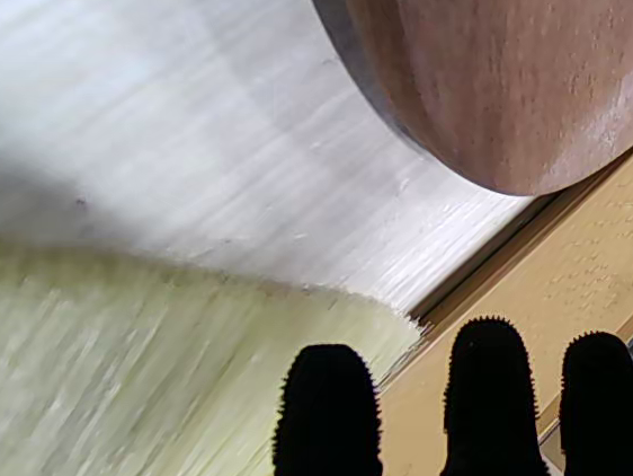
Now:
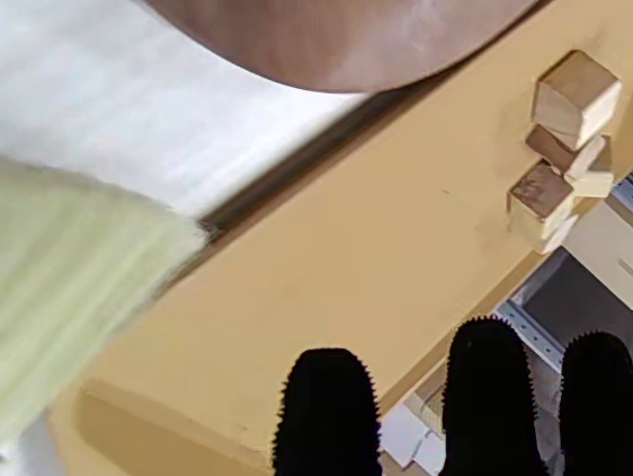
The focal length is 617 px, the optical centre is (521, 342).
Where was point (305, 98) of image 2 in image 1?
[502, 195]
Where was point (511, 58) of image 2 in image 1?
out of view
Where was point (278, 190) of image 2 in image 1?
[467, 277]
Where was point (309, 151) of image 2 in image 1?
[495, 240]
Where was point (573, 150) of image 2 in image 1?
out of view
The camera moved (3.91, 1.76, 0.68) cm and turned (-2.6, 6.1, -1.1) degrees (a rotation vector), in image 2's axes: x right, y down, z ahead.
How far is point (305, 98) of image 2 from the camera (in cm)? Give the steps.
In image 1: (502, 195)
Lens distortion: small
With the camera's turn undone = (502, 195) rotated by (2.6, -6.1, 1.1) degrees = (438, 163)
Disparity in x = 438 - 305 = 133 px
Pixels from centre = 438 - 521 = -83 px
Depth = (focal length * move right - pixels from centre * move ahead) / disparity = (617 * 3.91 - (-83) * 0.68) / 133 = (2412.47 - (-56.44)) / 133 = 2468.91 / 133 = 18.6 cm
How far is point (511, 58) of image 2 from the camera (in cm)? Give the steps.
In image 1: out of view, so can't triangulate
Estimated depth ≈ 25.9 cm
